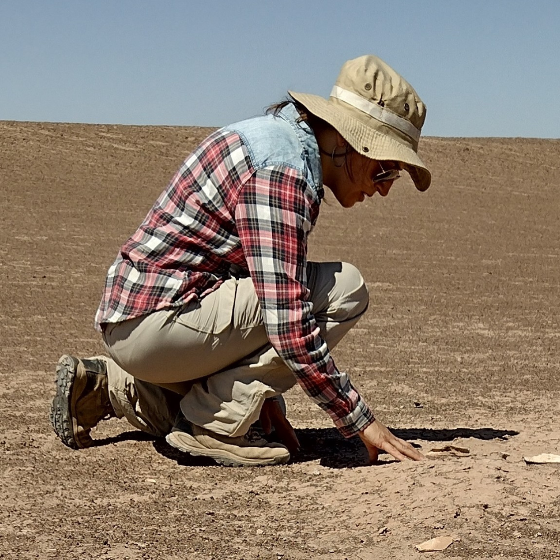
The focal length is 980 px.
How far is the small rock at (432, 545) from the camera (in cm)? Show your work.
Endpoints: (415, 548), (454, 541)
Real size ≈ 10.6 cm
Apparent size = √((454 − 415)² + (548 − 541)²) = 40 px
Depth = focal length × real size / apparent size = 980 × 10.6 / 40 = 259.7 cm
